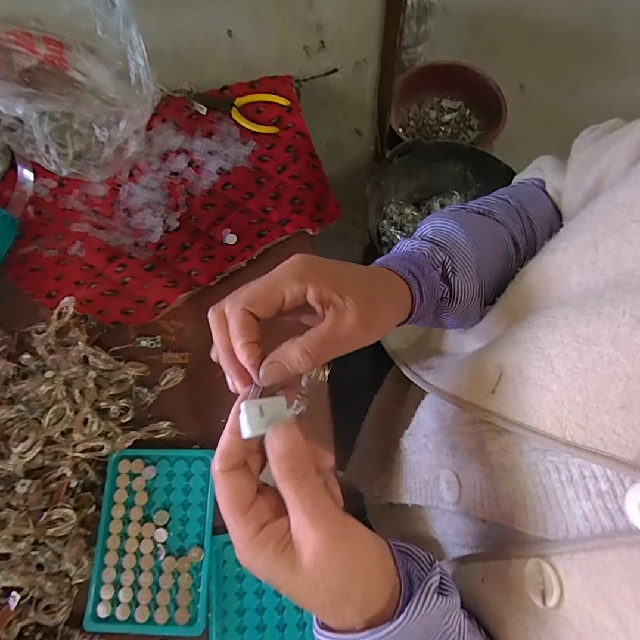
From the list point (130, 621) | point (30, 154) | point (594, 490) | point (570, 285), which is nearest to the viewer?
point (594, 490)

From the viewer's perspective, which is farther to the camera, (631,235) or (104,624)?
(104,624)

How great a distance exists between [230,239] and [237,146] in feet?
0.397

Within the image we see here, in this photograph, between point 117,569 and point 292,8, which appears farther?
point 292,8

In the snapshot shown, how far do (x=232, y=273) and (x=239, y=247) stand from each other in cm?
2.8

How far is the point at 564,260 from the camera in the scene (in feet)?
0.813

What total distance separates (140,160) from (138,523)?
14.70 inches

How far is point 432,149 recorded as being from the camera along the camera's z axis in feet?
3.339

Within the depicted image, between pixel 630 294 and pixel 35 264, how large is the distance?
51.3cm

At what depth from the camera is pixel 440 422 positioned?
303 millimetres

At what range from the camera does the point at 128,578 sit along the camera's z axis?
0.982ft

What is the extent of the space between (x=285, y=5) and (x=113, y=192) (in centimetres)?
26.8

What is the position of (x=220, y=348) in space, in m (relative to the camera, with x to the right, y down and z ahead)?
(-0.062, 0.017, 0.232)

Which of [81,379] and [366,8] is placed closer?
[81,379]

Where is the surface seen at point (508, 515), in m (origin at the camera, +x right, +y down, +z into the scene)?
(0.122, 0.127, 0.244)

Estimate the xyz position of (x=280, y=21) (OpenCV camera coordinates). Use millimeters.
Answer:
(-41, -316, 399)

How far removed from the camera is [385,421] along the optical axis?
0.444m

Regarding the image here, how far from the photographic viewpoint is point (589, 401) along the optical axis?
20.0cm

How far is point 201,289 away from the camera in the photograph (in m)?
0.381

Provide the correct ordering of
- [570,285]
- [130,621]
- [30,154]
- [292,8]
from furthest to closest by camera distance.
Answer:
1. [30,154]
2. [292,8]
3. [130,621]
4. [570,285]

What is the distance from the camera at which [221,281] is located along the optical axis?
15.06 inches

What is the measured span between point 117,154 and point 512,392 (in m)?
0.466

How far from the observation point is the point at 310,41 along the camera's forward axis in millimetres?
422
